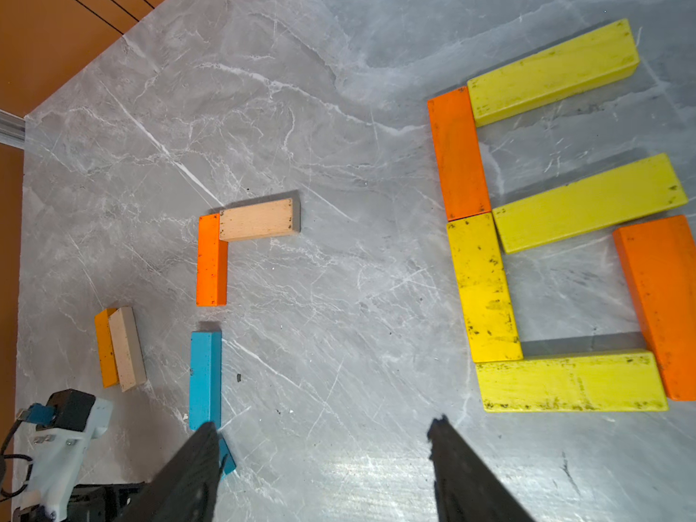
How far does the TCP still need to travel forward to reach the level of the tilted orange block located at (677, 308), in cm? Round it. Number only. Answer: 8
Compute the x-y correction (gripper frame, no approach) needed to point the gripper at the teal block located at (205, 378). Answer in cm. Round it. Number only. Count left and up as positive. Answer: 12, -15
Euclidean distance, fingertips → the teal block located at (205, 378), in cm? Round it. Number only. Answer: 25
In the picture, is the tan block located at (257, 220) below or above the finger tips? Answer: above
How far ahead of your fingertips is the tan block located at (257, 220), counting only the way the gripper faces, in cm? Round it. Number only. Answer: 22
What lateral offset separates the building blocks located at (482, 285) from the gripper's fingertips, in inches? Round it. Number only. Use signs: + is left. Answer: -4
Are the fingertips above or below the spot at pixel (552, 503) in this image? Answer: above
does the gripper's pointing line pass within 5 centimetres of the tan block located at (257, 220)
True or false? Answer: false
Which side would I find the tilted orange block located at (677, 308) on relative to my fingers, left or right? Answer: right
